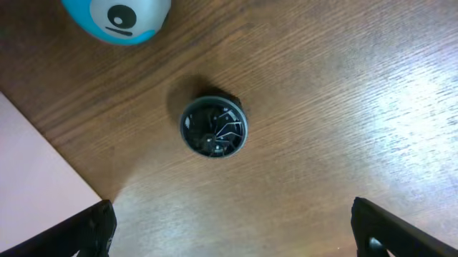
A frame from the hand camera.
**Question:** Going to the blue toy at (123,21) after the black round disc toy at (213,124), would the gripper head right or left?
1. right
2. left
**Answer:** 2.

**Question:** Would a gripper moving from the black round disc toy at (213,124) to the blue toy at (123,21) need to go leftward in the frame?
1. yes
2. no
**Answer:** 1.

